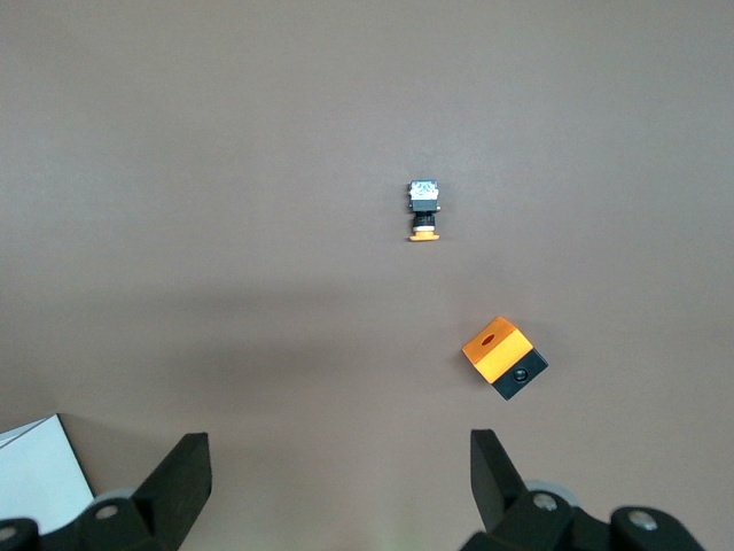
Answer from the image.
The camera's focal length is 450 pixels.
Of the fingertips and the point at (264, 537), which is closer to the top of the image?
the fingertips
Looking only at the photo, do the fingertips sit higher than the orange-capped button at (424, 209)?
no
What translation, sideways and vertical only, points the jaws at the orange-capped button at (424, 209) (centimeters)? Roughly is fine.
right 9 / up 10
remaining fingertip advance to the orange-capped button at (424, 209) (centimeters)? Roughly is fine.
42
